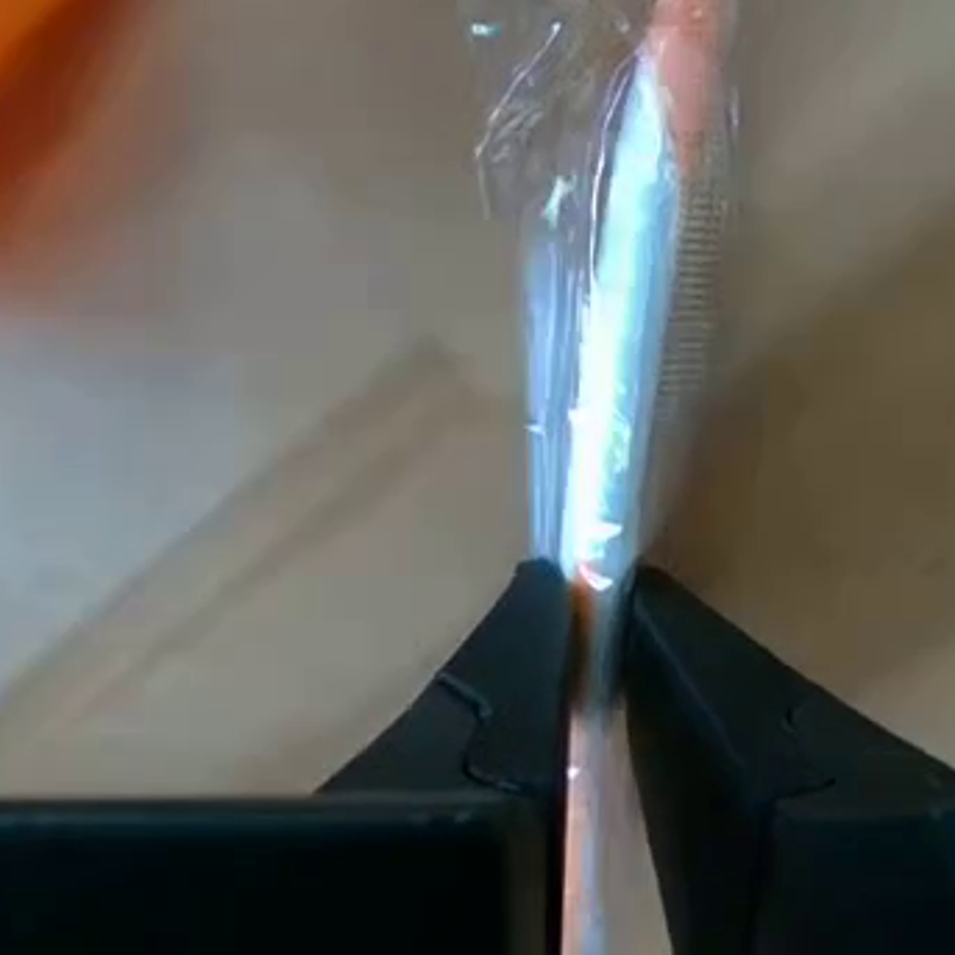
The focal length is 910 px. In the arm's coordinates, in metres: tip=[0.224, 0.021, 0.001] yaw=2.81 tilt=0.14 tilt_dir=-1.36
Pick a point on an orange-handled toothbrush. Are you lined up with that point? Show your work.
Orange-handled toothbrush: pixel (655, 204)
Going straight down, the gripper lands at: (590, 618)
Gap right in the picture ≈ 0.006 m
Gap up in the picture ≈ 0.047 m
Picture right, in the arm's axes = (cos(yaw), sin(yaw)) = (cos(2.81), sin(2.81)) = (-0.946, 0.326)
Picture up, in the arm's axes = (-sin(yaw), cos(yaw)) = (-0.326, -0.946)
Move = gap right × picture right + gap up × picture up = 0.006 × (-0.946, 0.326) + 0.047 × (-0.326, -0.946) = (-0.021, -0.043) m
New position = tip + move = (0.224, 0.021) + (-0.021, -0.043) = (0.203, -0.022) m
Distance to move = √((-0.021)² + (-0.043)²) = 0.048 m
Lined up (within 0.02 m)? 0.048 ≥ 0.02, so no
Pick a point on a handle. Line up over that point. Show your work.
Handle: pixel (591, 572)
Going straight down, the gripper lands at: (590, 618)
Gap right in the picture ≈ 0.000 m
Gap up in the picture ≈ 0.009 m
Picture right, in the arm's axes = (cos(yaw), sin(yaw)) = (cos(2.81), sin(2.81)) = (-0.946, 0.326)
Picture up, in the arm's axes = (-sin(yaw), cos(yaw)) = (-0.326, -0.946)
Move = gap right × picture right + gap up × picture up = 0.000 × (-0.946, 0.326) + 0.009 × (-0.326, -0.946) = (-0.003, -0.009) m
New position = tip + move = (0.224, 0.021) + (-0.003, -0.009) = (0.221, 0.012) m
Distance to move = √((-0.003)² + (-0.009)²) = 0.009 m
Lined up before moving (within 0.02 m)? 0.009 < 0.02, so yes
